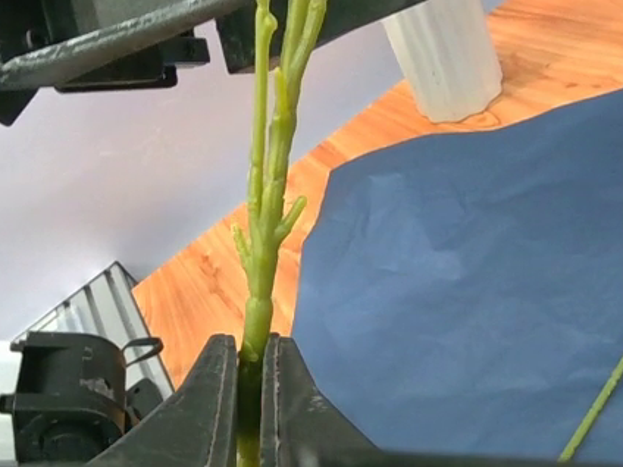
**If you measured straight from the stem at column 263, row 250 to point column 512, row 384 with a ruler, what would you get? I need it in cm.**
~31 centimeters.

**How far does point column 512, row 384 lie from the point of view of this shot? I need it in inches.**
~16 inches.

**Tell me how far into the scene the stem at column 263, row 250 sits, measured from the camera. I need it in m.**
~0.13 meters.

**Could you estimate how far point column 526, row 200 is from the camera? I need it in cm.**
~50 centimeters.

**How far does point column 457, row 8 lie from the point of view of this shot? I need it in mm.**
~548 millimeters.

